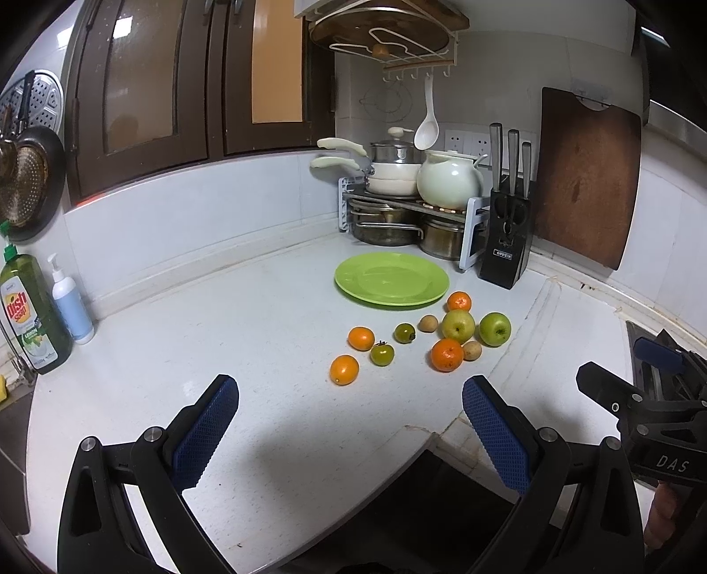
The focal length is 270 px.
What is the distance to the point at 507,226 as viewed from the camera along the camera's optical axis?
1.518 feet

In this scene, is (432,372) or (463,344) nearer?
(432,372)

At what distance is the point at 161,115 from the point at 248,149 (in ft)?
0.854

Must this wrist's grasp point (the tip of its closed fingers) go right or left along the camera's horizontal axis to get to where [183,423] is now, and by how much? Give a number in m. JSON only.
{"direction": "left", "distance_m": 0.054}

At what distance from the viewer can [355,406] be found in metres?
0.282

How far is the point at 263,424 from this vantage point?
0.846ft

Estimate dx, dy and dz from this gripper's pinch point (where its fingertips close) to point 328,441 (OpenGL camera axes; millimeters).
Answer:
(-21, -107, -114)

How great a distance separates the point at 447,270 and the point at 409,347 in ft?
0.949

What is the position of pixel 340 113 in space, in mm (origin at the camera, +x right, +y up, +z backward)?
(-31, 570, -691)

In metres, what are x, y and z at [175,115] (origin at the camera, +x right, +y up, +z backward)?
(-0.405, 0.426, -0.421)

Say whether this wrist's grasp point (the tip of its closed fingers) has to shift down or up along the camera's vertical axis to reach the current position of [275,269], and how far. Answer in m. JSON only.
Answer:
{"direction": "up", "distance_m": 0.103}

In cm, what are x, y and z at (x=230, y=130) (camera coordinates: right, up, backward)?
(-29.8, 42.1, -53.0)

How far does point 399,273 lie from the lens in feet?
1.823

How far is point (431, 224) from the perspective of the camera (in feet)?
2.025

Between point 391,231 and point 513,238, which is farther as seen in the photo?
point 391,231

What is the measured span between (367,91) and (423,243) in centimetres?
48.6

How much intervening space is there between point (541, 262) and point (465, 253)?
0.257m

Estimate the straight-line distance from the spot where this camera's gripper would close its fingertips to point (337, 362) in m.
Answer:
0.180

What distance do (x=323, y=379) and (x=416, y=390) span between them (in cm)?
11.2

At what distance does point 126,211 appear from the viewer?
1.301 feet

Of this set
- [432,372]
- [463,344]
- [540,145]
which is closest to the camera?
[432,372]

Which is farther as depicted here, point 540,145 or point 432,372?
point 540,145

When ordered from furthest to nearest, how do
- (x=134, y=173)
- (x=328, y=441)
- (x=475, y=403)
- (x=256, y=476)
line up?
(x=134, y=173) > (x=328, y=441) > (x=256, y=476) > (x=475, y=403)

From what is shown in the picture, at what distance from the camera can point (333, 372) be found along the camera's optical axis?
0.302m

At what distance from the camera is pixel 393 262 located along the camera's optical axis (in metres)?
0.592

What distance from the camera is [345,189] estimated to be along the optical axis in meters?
0.733

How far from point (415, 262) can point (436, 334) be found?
23.1 centimetres
